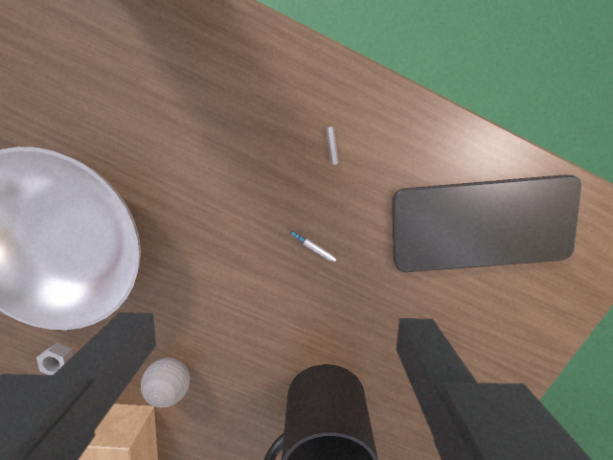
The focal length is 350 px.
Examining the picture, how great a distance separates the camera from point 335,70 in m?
0.28

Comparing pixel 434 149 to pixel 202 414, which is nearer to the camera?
pixel 434 149

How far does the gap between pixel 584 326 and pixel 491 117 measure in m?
0.81

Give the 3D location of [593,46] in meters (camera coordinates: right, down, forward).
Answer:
(0.762, -0.487, 0.934)

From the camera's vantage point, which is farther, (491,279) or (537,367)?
(537,367)

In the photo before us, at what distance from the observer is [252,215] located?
1.013 feet

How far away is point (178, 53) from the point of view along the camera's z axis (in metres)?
0.28

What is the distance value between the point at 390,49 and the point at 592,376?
4.126 ft

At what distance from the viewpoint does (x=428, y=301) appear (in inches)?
12.90

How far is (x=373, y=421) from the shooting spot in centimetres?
36.3

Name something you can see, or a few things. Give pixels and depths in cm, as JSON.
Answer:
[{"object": "bowl", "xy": [62, 241], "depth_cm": 31.3}, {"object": "ball", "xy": [165, 382], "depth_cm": 31.1}, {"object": "mug", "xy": [326, 413], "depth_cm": 28.5}, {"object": "nut", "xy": [50, 361], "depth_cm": 34.4}, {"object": "plug", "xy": [315, 247], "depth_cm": 30.8}, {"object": "phone", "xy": [486, 223], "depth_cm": 29.9}]

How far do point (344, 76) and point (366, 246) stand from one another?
14.3cm

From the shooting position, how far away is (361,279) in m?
0.32

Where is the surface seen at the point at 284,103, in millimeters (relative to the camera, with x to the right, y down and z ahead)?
(-17, -102, 284)

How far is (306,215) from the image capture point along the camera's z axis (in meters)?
0.31

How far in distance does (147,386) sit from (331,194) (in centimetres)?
23.5

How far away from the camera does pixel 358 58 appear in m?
0.28

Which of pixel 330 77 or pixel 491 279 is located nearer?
pixel 330 77
